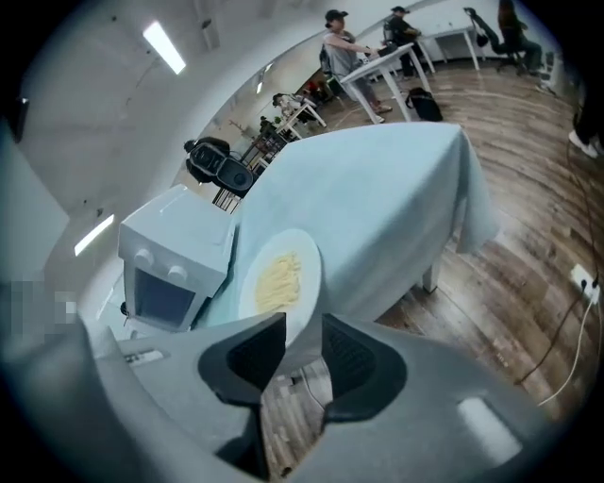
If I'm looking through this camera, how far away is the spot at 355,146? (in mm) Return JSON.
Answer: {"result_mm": 185}
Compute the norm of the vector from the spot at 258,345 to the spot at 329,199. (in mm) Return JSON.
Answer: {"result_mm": 165}
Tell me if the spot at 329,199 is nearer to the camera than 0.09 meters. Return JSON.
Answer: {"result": false}
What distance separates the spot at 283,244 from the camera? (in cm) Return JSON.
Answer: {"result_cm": 18.2}
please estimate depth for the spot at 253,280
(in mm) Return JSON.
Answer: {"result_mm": 194}
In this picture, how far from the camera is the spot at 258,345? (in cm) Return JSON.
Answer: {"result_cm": 6.3}
